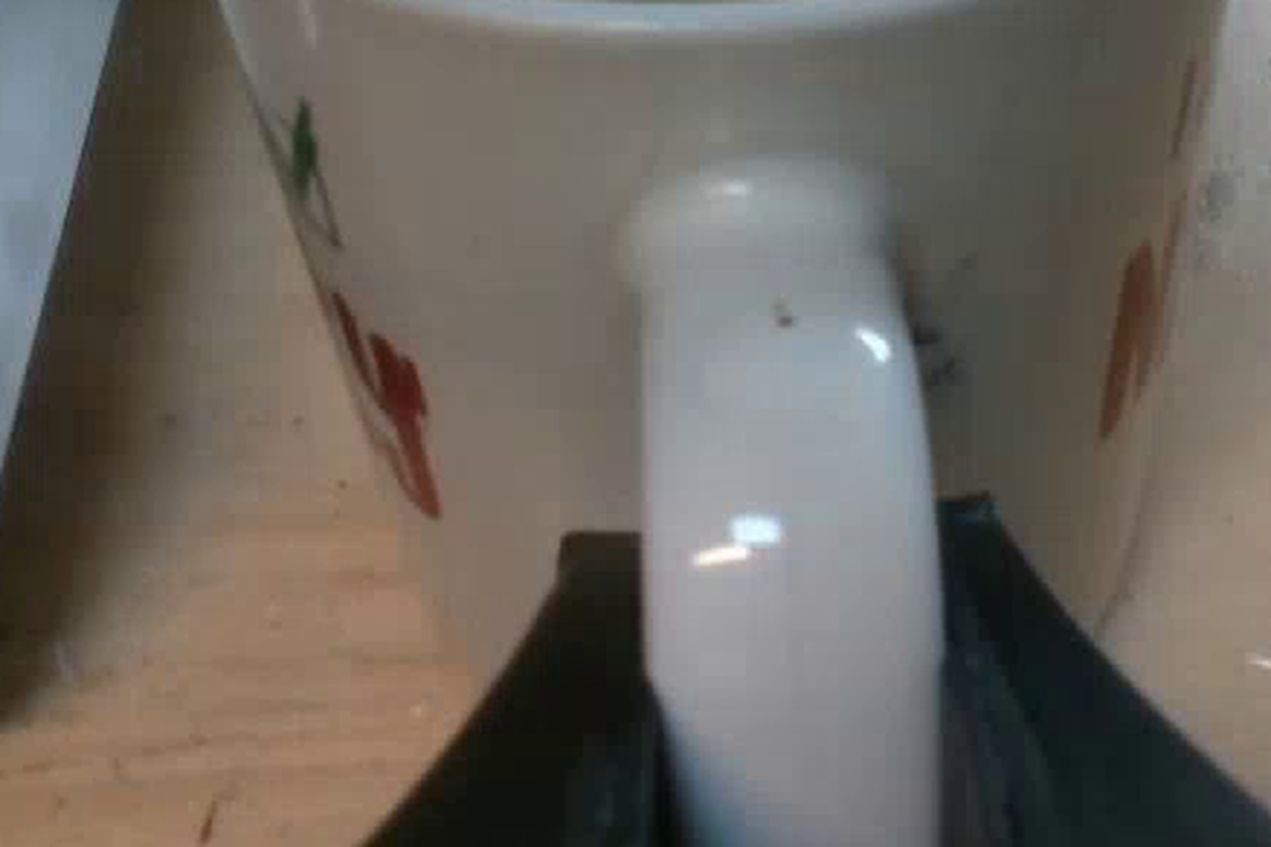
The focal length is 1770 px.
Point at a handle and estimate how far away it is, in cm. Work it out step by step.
Pixel: (793, 630)
Edges: (644, 548), (934, 535)
Size in the image = sqrt((934 - 644)^2 + (548 - 535)^2) = 290 px
Physical size: about 1.6 cm
Depth = focal length * physical size / size in the image = 1770 * 1.6 / 290 = 9.8 cm
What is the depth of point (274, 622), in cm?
18.9
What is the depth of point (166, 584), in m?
0.19
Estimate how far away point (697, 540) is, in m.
0.09
